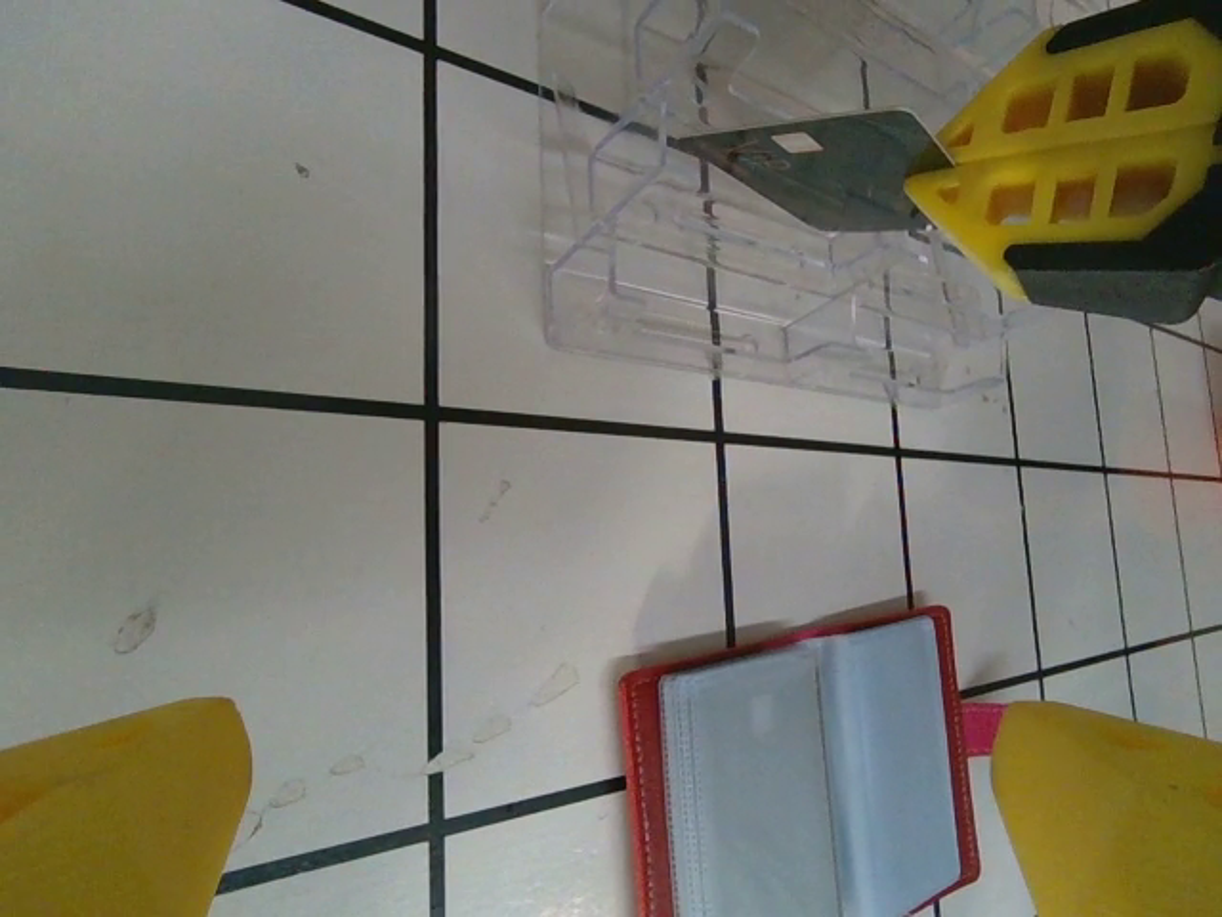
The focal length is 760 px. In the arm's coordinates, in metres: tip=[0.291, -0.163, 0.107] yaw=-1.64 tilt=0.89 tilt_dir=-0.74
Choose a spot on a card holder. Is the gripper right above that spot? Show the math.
Card holder: at (800, 786)
Spot straight below the gripper: (354, 678)
Error right in the picture ≈ 0.135 m
Error up in the picture ≈ -0.037 m
Picture right, in the arm's axes = (cos(yaw), sin(yaw)) = (cos(-1.64), sin(-1.64)) = (-0.069, -0.998)
Picture up, in the arm's axes = (-sin(yaw), cos(yaw)) = (0.998, -0.069)
Move = error right × picture right + error up × picture up = 0.135 × (-0.069, -0.998) + (-0.037) × (0.998, -0.069) = (-0.046, -0.132) m
Target = tip + move = (0.291, -0.163) + (-0.046, -0.132) = (0.245, -0.295) m
Length of the move = √((-0.046)² + (-0.132)²) = 0.140 m
Lined up (within 0.02 m)? 0.140 ≥ 0.02, so no
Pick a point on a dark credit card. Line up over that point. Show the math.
Dark credit card: at (814, 161)
Spot straight below the gripper: (354, 678)
Error right in the picture ≈ 0.079 m
Error up in the picture ≈ 0.123 m
Picture right, in the arm's axes = (cos(yaw), sin(yaw)) = (cos(-1.64), sin(-1.64)) = (-0.069, -0.998)
Picture up, in the arm's axes = (-sin(yaw), cos(yaw)) = (0.998, -0.069)
Move = error right × picture right + error up × picture up = 0.079 × (-0.069, -0.998) + 0.123 × (0.998, -0.069) = (0.117, -0.087) m
Target = tip + move = (0.291, -0.163) + (0.117, -0.087) = (0.408, -0.250) m
Length of the move = √(0.117² + (-0.087)²) = 0.146 m
Lined up already (within 0.02 m)? 0.146 ≥ 0.02, so no
